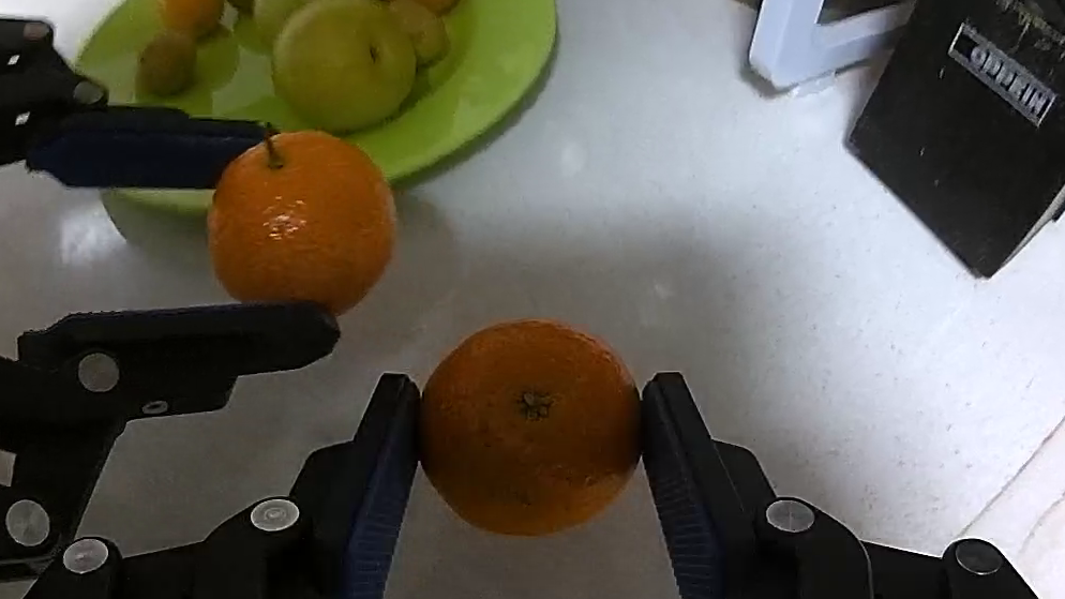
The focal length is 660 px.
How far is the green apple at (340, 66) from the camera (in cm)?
22.2
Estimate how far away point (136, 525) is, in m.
0.14
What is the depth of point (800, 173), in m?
0.24
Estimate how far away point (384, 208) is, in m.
0.13
